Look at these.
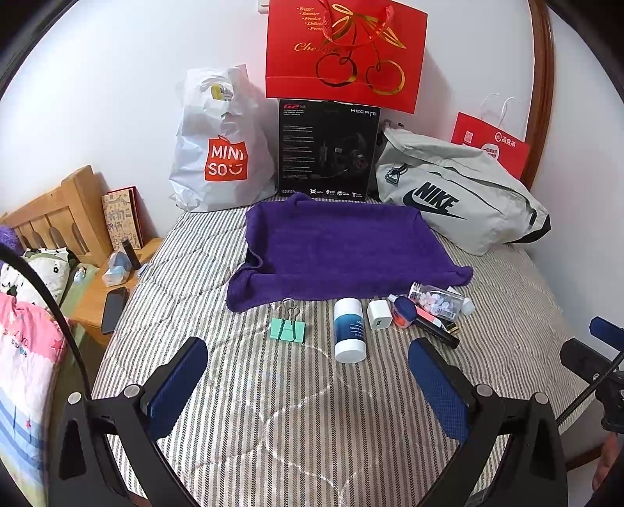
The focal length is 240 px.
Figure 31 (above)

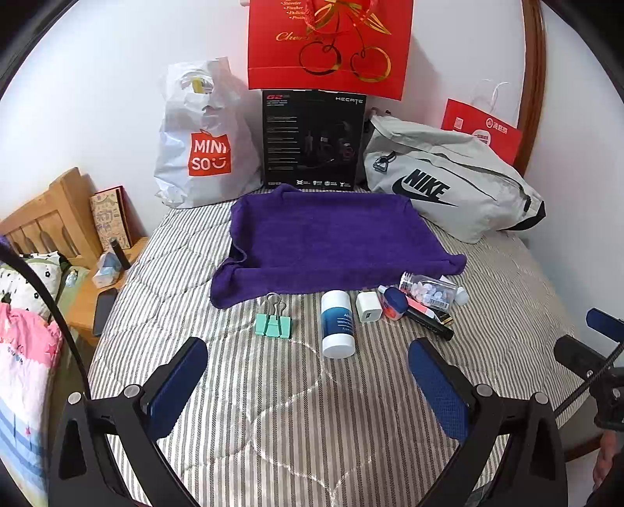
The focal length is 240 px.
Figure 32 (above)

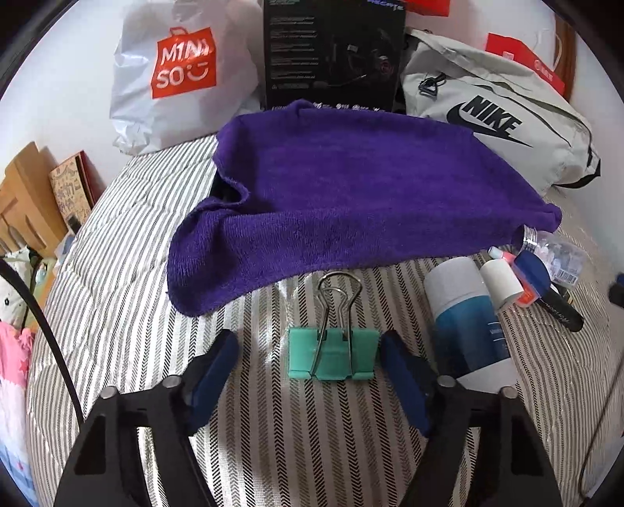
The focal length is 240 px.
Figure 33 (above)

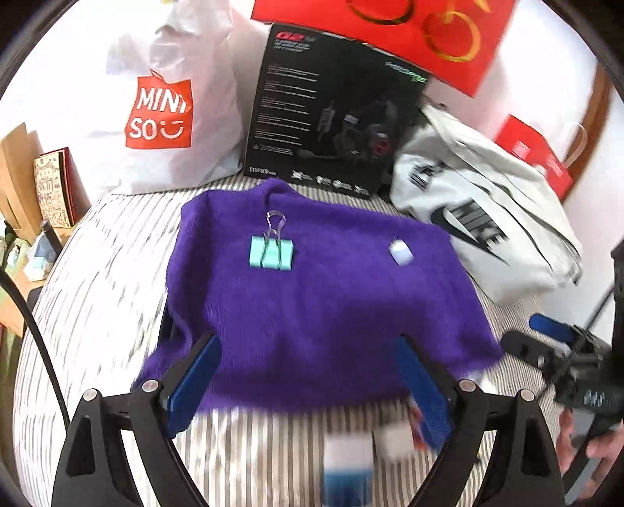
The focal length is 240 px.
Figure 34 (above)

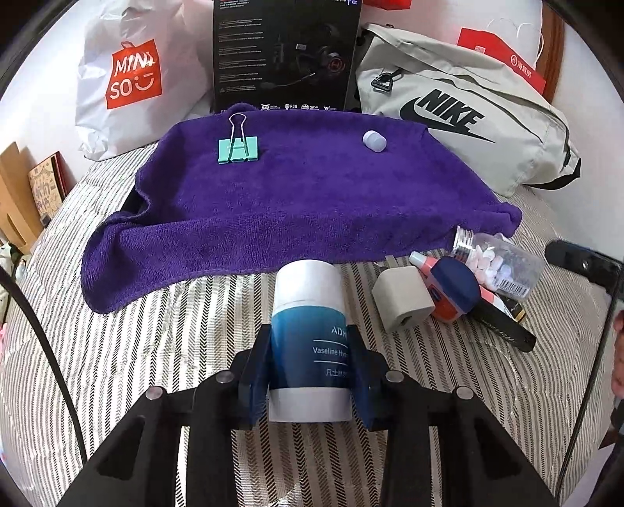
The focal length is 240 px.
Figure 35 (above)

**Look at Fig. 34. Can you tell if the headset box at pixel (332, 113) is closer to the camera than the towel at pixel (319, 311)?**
no

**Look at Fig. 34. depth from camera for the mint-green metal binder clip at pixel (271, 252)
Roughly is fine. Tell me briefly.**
Estimated at 24 cm.

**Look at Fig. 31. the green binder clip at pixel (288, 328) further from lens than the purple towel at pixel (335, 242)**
no

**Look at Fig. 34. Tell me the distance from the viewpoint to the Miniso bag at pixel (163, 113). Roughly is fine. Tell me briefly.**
It's 17 cm away.

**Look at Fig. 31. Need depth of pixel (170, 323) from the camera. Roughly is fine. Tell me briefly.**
Depth: 29 cm.

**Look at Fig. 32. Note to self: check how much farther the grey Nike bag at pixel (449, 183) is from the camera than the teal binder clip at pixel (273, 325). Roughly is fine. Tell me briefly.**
The grey Nike bag at pixel (449, 183) sits 11 cm further back.

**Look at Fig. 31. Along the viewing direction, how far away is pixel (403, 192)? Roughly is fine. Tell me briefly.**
About 48 cm from the camera.

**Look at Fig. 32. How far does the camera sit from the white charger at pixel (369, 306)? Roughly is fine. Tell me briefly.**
Looks like 28 cm.

